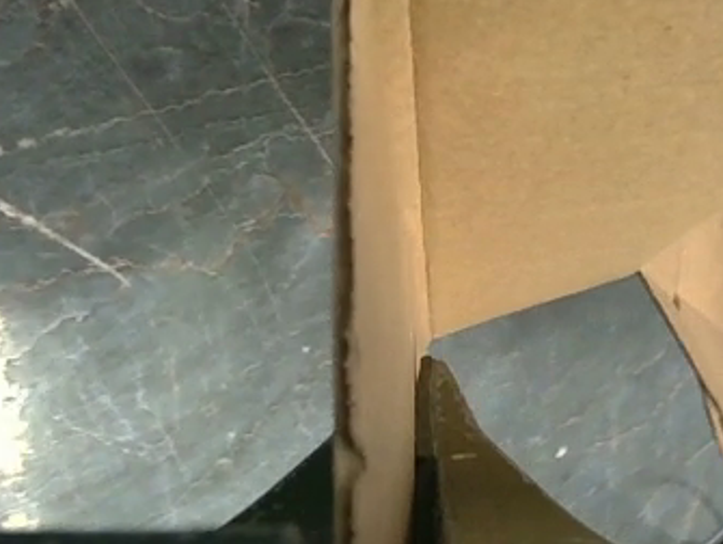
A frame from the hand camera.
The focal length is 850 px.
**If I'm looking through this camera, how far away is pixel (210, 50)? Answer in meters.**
0.252 meters.

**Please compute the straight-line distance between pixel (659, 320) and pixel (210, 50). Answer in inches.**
About 13.4 inches.

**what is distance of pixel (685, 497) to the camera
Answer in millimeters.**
It's about 579 millimeters away.

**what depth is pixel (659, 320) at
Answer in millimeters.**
Close to 493 millimeters.

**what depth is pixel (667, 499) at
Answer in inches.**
Pixel (667, 499) sits about 22.0 inches away.

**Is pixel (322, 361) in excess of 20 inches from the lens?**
no

